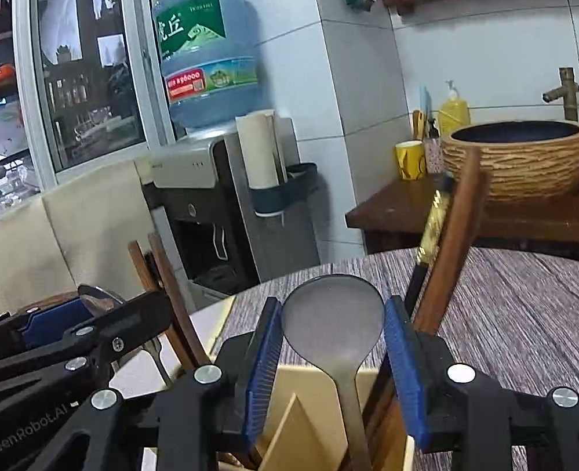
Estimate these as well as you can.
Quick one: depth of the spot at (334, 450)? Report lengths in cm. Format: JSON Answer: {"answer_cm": 20.1}
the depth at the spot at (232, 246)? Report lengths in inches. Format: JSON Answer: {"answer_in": 34.2}
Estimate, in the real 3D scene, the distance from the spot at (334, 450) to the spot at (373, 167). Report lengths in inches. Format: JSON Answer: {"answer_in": 33.3}
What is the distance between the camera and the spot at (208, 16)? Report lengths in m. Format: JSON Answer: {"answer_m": 0.724}
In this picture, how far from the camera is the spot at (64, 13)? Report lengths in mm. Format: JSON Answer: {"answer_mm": 759}
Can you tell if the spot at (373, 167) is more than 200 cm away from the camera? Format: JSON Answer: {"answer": false}
